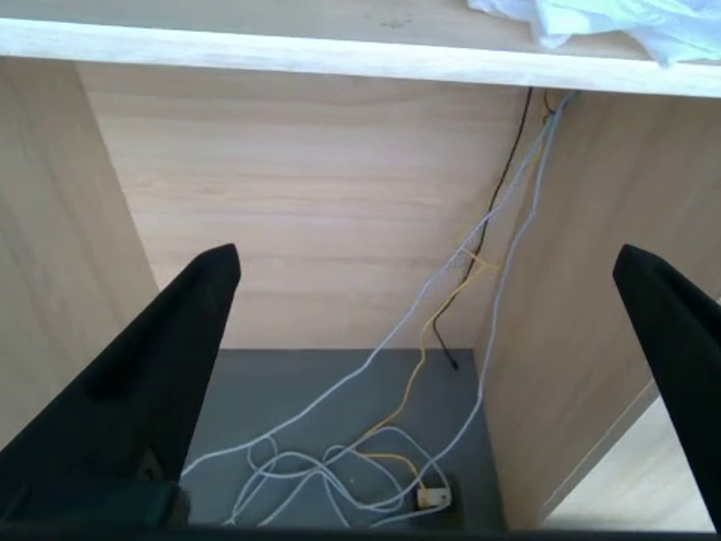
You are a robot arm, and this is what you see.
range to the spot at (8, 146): 60.7 centimeters
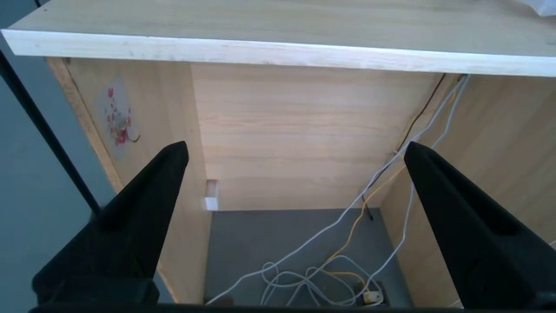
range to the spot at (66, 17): 23.5 centimeters
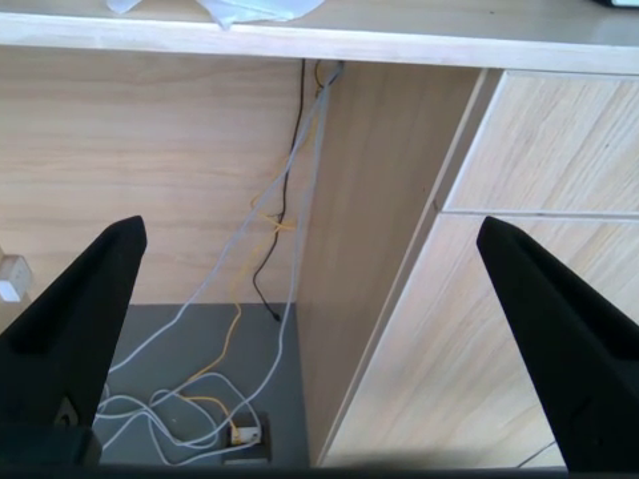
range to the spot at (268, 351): 110.7 centimeters
